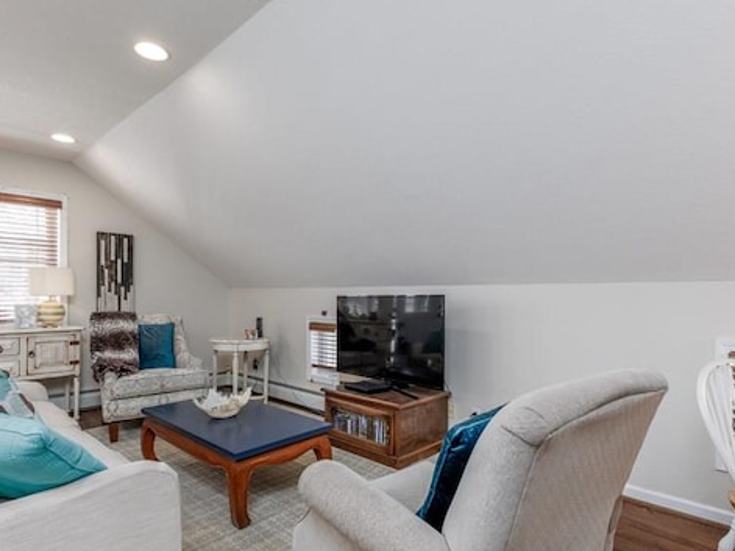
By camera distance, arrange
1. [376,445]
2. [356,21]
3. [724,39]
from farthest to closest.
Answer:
[376,445] → [356,21] → [724,39]

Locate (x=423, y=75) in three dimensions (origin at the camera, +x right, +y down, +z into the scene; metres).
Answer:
(0.26, -0.90, 2.01)

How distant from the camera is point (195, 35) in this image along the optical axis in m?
2.33

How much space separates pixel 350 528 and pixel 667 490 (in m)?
2.18

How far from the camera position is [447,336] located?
11.2 feet

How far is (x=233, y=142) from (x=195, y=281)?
9.23 ft

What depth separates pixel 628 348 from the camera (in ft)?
8.25

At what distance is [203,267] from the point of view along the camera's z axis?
552cm

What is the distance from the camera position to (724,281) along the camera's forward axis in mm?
2243

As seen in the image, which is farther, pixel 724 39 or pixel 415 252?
pixel 415 252

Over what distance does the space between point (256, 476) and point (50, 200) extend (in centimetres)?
358

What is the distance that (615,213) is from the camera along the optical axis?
2.18m

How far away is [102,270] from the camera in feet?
15.5

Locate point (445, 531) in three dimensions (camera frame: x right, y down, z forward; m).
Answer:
(0.19, 0.61, 1.00)

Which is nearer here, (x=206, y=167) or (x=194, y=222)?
(x=206, y=167)

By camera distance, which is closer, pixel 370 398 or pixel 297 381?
pixel 370 398

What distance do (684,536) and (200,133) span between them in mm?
3757

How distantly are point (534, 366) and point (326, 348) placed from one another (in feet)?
7.08

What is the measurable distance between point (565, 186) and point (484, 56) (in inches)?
30.2

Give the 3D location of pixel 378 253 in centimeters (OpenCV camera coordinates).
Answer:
(9, -16, 344)

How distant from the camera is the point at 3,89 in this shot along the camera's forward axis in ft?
9.89

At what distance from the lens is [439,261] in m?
3.19

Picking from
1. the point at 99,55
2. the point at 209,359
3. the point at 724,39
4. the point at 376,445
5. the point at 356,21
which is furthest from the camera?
the point at 209,359
